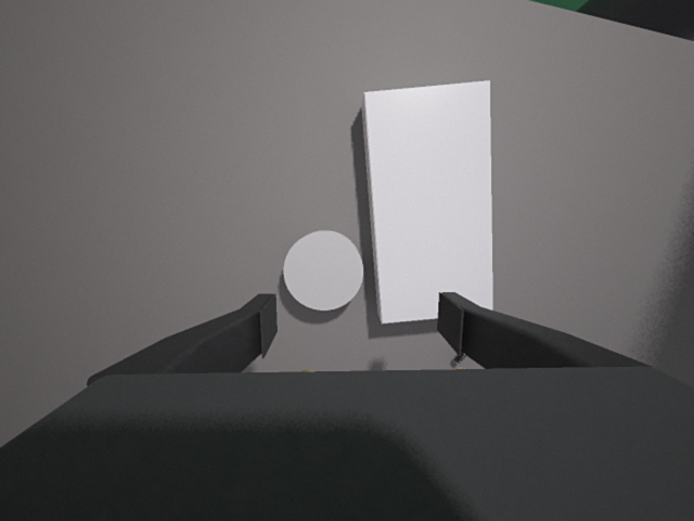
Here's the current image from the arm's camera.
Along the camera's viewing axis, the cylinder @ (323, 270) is 8.4 inches out.
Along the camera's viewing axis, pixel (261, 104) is 8.5 inches out.
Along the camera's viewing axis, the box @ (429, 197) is 8.0 inches out.
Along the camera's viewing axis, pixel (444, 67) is 8.4 inches out.
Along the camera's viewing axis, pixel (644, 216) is 9.1 inches out.
